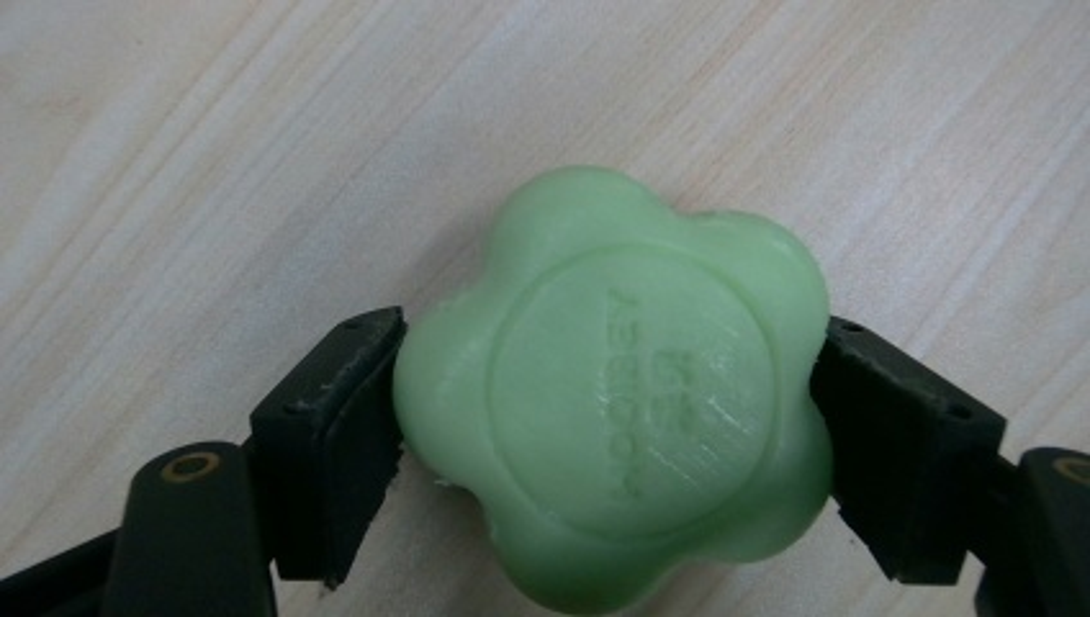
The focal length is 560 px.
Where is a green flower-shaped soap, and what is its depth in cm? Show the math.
Pixel: (602, 402)
Edge pixels: (396, 392), (805, 385)
Apparent size = √((805 − 396)² + (392 − 385)²) = 409 px
Real size ≈ 4.9 cm
Distance = focal length × real size / apparent size = 560 × 4.9 / 409 = 6.7 cm
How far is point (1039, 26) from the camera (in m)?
0.11
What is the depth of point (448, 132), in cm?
11.0
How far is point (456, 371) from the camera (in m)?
0.06
